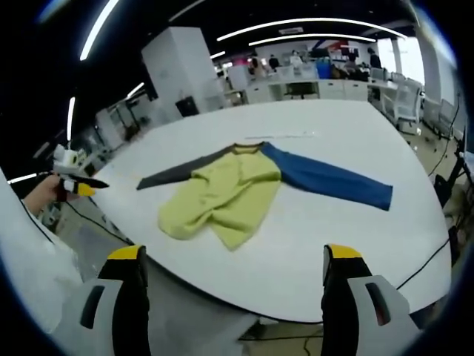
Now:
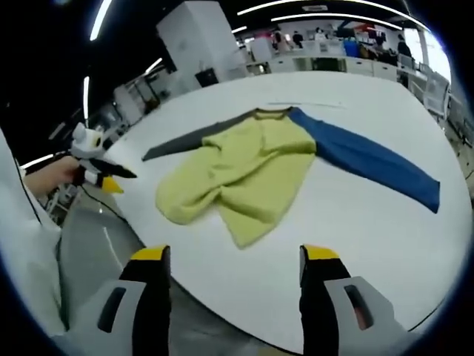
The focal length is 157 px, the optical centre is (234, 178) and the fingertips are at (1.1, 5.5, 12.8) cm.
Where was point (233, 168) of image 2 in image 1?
[219, 196]
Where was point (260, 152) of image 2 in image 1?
[239, 182]
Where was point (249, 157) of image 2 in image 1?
[230, 187]
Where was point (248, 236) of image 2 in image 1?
[235, 243]
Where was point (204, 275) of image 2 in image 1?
[207, 273]
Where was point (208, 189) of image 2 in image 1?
[202, 212]
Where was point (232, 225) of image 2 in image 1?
[223, 236]
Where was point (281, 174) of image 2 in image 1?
[256, 198]
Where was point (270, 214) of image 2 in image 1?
[250, 227]
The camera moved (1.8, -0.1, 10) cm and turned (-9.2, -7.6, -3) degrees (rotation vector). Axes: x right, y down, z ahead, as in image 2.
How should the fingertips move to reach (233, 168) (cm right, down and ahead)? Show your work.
Same point in image 1: (219, 196)
Lens distortion: small
With the camera's turn undone = (219, 196) rotated by (9.2, 7.6, 3) degrees = (240, 170)
Shift in x = 240 − 233 = 7 px, too small to triangulate
Depth by eye ≈ 29.8 cm
Right of the camera = (x − centre x) × depth ÷ focal length = (233 − 234) × 29.8 ÷ 157 = -0.2 cm
Down from the camera = (y − centre y) × depth ÷ focal length = (168 − 178) × 29.8 ÷ 157 = -1.9 cm
Offset = (right, down, depth) − fingertips = (-0.2, -1.9, 29.8) − (1.1, 5.5, 12.8) = (-1.3, -7.4, 17.0) cm
Between the fingers? no
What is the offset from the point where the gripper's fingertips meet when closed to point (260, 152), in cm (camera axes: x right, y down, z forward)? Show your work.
Same point in image 1: (239, 182)
Lens distortion: small
With the camera's turn undone = (239, 182) rotated by (9.2, 7.6, 3) degrees = (261, 157)
Shift in y = 157 − 152 = 5 px, too small to triangulate
Depth by eye ≈ 31.2 cm
Right of the camera ≈ 5.3 cm
Down from the camera ≈ -5.3 cm
Offset = (right, down, depth) − fingertips = (5.3, -5.3, 31.2) − (1.1, 5.5, 12.8) = (4.2, -10.8, 18.4) cm
Between the fingers? no
